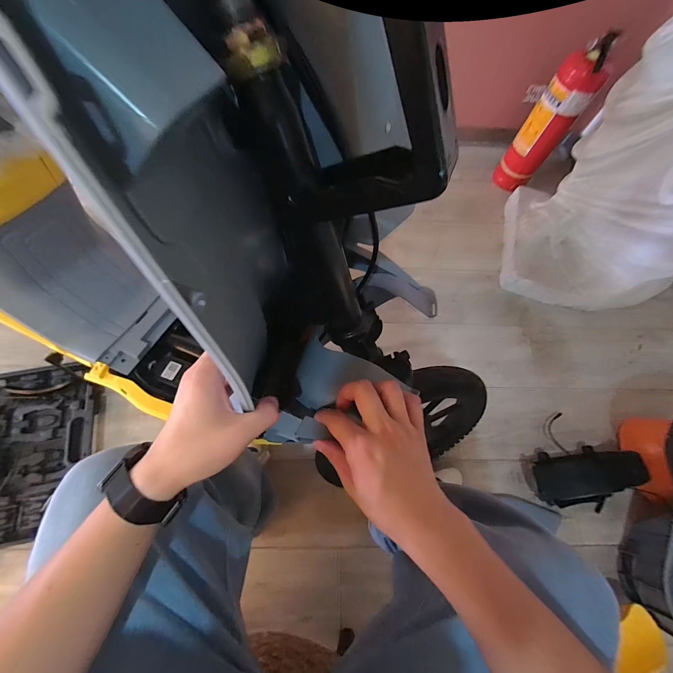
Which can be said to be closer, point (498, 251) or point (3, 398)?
point (3, 398)

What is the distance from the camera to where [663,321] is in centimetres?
95.4

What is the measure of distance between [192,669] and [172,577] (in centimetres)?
9.7

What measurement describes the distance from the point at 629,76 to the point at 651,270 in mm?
462

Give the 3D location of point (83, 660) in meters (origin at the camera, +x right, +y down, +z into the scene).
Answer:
(-0.190, 0.244, 0.229)

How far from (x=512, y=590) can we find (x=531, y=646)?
3.1cm

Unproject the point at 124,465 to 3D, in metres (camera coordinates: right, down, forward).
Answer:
(-0.170, 0.103, 0.244)

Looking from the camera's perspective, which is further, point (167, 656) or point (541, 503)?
point (541, 503)

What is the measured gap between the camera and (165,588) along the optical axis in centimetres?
29.7

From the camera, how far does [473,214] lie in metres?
1.086

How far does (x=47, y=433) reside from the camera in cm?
79.0

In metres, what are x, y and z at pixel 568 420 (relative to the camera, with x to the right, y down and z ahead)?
(0.679, 0.244, 0.892)

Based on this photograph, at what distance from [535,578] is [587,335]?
3.139 ft

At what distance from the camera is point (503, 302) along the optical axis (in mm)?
1014

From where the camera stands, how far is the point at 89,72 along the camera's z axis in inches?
4.75

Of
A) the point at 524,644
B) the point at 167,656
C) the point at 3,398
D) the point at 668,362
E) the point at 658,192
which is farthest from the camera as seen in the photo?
the point at 668,362

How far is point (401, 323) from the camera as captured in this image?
98.3 centimetres

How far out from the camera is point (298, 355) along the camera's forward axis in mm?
410

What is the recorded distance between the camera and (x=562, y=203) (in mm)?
957

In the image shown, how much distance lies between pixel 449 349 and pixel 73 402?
3.485 ft

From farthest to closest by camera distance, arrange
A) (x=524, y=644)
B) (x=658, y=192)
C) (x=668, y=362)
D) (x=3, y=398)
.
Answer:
1. (x=668, y=362)
2. (x=3, y=398)
3. (x=658, y=192)
4. (x=524, y=644)

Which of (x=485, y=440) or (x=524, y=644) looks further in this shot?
(x=485, y=440)

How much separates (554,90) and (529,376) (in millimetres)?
815
